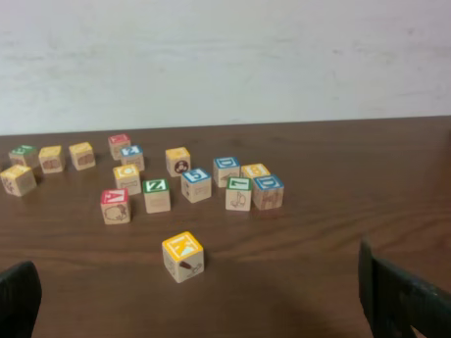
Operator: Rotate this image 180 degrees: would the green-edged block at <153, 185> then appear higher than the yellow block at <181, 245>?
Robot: no
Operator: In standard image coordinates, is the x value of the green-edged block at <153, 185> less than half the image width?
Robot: yes
